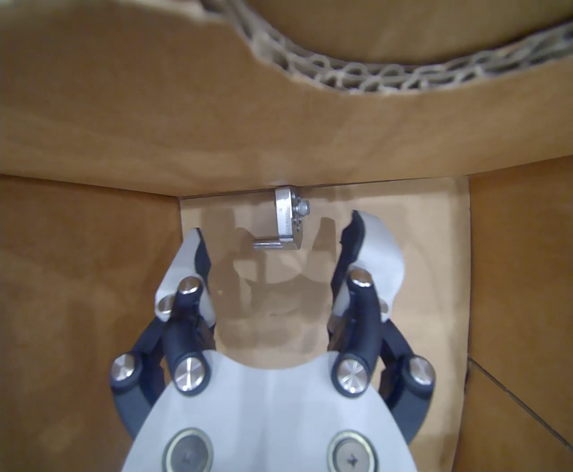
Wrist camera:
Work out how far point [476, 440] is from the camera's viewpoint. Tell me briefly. Somewhere near 14.0 centimetres.
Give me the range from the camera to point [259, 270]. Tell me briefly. 16.5 centimetres from the camera.
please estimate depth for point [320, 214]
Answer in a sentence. Its depth is about 15.9 centimetres.
